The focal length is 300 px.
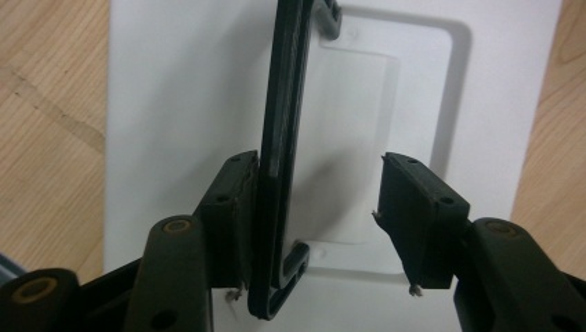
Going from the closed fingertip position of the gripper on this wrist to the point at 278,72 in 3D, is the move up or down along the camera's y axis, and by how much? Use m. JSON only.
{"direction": "up", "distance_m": 0.031}

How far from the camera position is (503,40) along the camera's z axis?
135 millimetres

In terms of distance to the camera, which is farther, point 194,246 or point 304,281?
point 304,281

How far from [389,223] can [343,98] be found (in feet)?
0.214

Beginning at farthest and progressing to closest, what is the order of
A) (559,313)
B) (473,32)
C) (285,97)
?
(473,32), (285,97), (559,313)

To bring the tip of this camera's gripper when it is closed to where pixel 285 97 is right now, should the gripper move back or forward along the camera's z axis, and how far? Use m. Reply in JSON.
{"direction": "back", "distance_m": 0.037}

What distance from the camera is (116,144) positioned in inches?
5.93

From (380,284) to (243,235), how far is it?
0.095m

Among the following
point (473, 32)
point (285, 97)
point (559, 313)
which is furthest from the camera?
point (473, 32)

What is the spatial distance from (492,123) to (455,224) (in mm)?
96

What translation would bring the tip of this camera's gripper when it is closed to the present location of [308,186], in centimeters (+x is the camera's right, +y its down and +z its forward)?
(-0.2, 0.2, 2.8)

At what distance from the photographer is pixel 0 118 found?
150 millimetres

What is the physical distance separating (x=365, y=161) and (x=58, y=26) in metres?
0.160

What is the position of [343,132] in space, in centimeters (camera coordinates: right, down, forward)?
(2.3, -1.6, 14.0)

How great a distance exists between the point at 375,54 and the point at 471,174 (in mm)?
75

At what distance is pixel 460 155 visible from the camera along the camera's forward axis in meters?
0.145

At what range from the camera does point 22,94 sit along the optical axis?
0.148 metres

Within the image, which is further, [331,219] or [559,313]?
[331,219]

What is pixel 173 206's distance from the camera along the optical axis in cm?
15.5

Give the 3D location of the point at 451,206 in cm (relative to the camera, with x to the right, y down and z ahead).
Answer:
(3.7, 1.0, 7.1)

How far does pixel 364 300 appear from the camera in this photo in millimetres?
145

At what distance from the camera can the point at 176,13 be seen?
140 mm

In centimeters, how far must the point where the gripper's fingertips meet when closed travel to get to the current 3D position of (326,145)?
3.2

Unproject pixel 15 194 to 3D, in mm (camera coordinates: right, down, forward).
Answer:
(-145, 15, 155)

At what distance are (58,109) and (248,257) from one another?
0.137m

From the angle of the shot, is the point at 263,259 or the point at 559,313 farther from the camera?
the point at 263,259

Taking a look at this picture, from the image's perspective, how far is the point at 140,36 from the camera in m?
0.142
